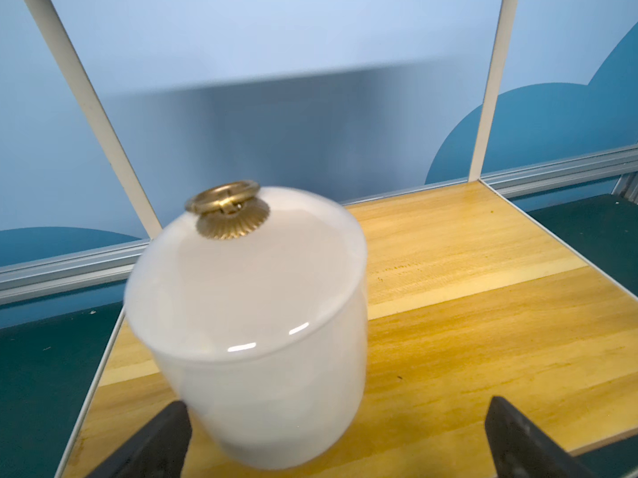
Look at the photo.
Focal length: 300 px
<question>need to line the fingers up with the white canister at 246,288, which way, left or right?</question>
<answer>In this image, the white canister at 246,288 sits on the gripper's left.</answer>
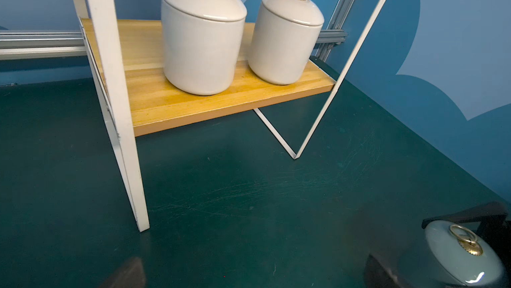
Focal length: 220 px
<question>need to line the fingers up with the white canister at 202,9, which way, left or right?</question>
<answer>In this image, the white canister at 202,9 sits on the gripper's left.</answer>
